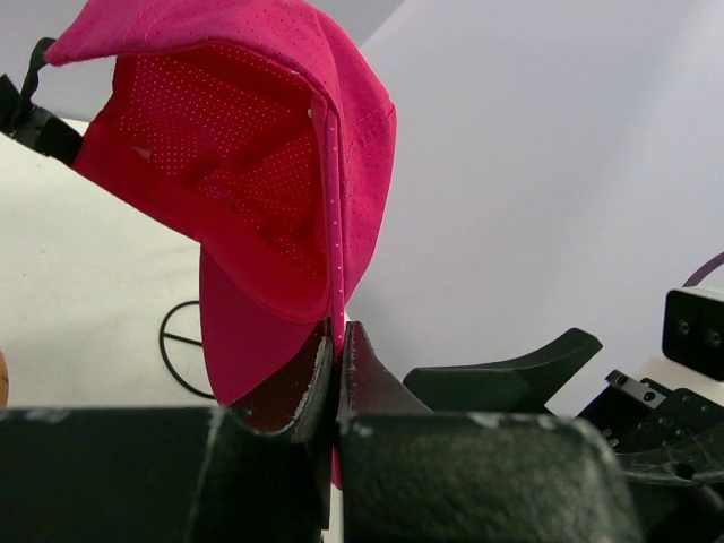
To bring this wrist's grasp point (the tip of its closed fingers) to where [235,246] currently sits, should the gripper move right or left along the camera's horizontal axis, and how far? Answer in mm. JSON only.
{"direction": "left", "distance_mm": 52}

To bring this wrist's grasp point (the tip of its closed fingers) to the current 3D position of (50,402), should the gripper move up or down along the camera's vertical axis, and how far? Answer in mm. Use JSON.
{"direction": "down", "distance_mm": 103}

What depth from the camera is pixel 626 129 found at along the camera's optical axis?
26.46 inches

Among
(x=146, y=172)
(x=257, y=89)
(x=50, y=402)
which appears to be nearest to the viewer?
(x=257, y=89)

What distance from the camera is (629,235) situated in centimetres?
69.1

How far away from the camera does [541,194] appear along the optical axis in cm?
74.6

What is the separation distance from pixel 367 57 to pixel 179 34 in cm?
80.1

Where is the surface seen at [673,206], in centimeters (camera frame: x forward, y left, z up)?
(65.6, -46.9, 10.5)

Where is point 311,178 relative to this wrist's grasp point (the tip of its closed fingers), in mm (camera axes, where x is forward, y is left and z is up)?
(42, 16, 59)

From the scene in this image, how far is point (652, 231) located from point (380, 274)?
1.558 feet

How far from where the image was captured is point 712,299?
0.220m

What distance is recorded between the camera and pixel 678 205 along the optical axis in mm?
653

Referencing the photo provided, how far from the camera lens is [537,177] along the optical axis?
0.744 m

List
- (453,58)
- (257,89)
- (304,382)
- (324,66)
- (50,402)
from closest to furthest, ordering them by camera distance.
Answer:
(304,382)
(324,66)
(257,89)
(50,402)
(453,58)

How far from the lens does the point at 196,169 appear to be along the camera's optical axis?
0.687ft

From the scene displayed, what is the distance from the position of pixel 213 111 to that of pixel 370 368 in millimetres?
149

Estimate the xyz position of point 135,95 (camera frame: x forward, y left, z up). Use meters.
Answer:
(0.196, 0.100, 0.080)

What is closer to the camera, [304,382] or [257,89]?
[304,382]

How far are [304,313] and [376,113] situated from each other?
0.084 metres

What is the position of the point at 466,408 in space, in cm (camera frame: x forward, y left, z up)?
(24.9, -6.0, -7.4)

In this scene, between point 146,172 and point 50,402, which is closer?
point 146,172

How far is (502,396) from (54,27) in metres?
0.624

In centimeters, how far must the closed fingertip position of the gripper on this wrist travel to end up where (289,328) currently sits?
4.8

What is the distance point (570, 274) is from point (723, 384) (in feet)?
1.819

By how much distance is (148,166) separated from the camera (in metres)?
0.212

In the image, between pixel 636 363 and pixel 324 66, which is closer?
pixel 324 66

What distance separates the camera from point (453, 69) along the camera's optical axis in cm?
78.3
